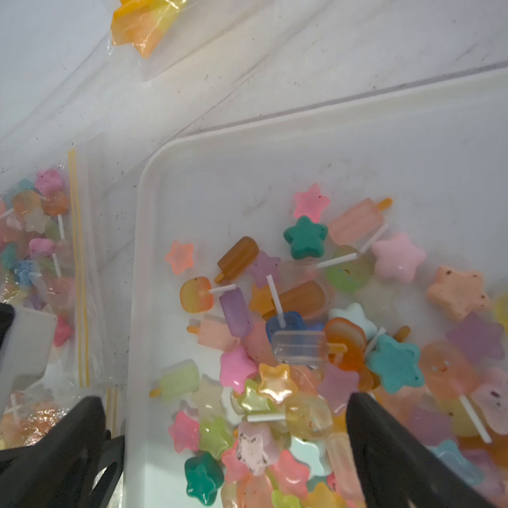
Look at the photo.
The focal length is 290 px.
Input: The ziploc bag near 11,252 or the white tray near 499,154: which one is nearer the fingertips? Tell me briefly.
Output: The white tray is nearest.
